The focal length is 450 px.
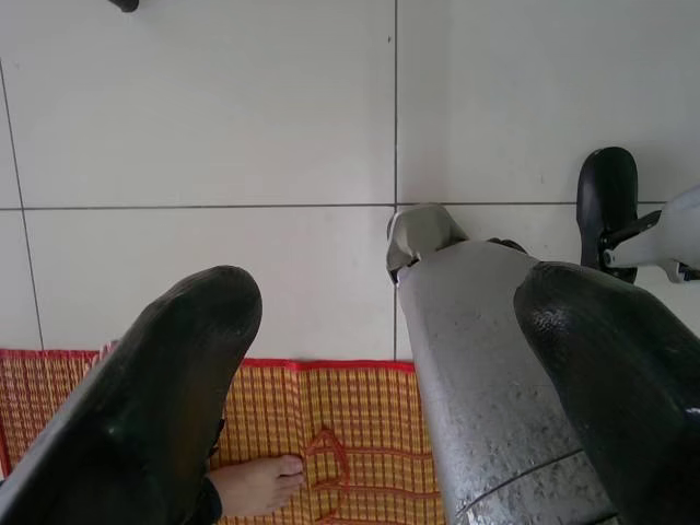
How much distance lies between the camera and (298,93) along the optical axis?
0.59 meters

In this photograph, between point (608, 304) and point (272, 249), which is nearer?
point (608, 304)

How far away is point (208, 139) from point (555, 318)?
60.6 cm

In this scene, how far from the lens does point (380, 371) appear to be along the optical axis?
0.65 meters

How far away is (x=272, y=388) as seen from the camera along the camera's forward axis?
25.84 inches

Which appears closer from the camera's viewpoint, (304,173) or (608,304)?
(608,304)

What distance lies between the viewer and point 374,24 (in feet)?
1.87

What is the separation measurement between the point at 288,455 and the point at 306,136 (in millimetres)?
466

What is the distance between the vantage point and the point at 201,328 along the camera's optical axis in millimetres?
76

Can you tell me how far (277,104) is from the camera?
59.5cm

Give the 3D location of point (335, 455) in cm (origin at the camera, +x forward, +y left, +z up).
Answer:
(66.5, 2.7, -29.2)

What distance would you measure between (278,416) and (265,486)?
4.00 inches

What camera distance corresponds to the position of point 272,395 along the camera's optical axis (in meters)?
0.66

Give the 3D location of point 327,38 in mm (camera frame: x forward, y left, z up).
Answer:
(577, 33, 289)

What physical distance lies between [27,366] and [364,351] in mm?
528

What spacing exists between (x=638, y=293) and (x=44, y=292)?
784 mm

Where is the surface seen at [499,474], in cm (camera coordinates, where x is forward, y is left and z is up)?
(9.0, -3.0, -4.4)

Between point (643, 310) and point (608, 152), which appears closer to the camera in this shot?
point (643, 310)

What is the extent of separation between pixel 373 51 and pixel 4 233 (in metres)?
0.61

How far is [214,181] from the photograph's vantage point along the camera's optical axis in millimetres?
619

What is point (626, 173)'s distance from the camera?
1.805 ft
